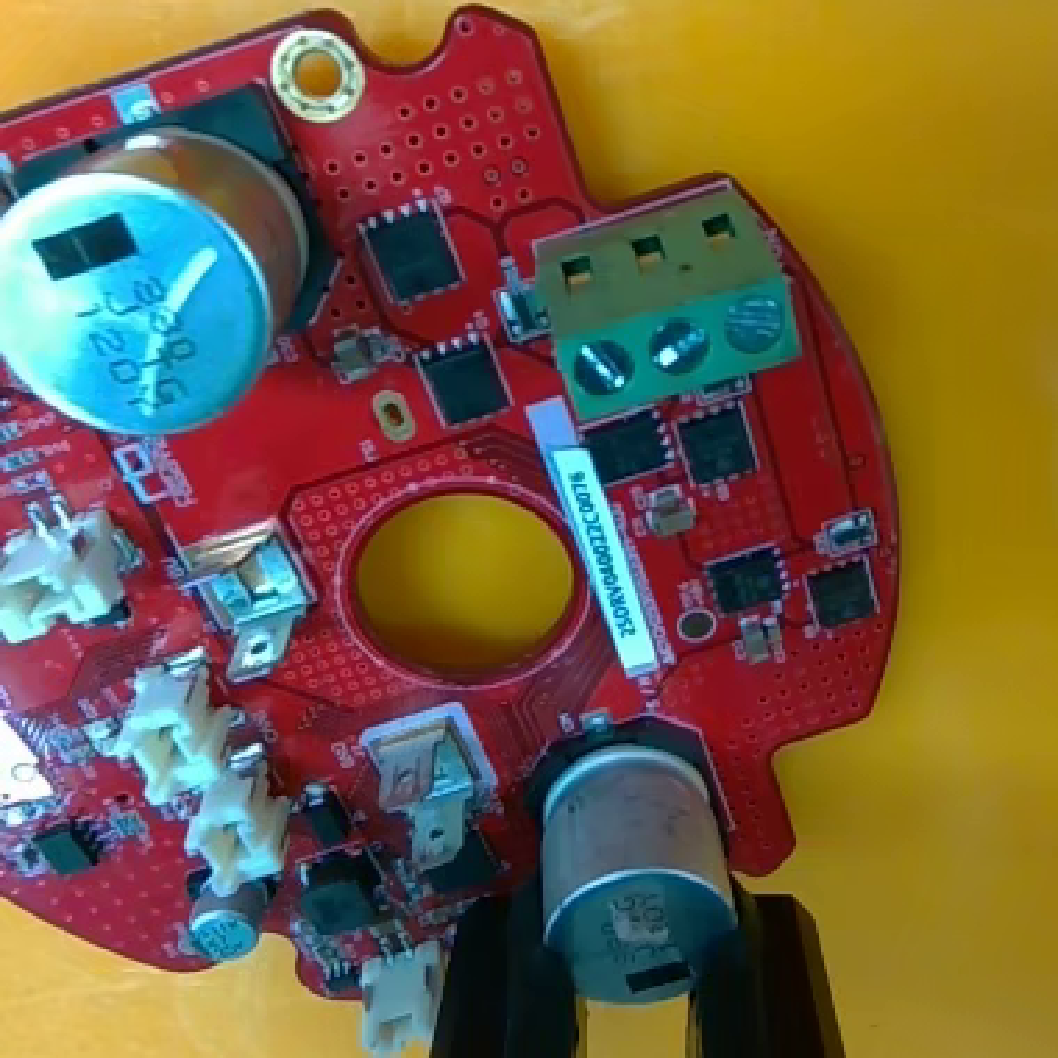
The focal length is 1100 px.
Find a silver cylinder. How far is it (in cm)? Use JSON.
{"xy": [633, 845], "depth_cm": 9.0}
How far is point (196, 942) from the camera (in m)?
0.103
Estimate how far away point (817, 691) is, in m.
0.097
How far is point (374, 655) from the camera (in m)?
0.094
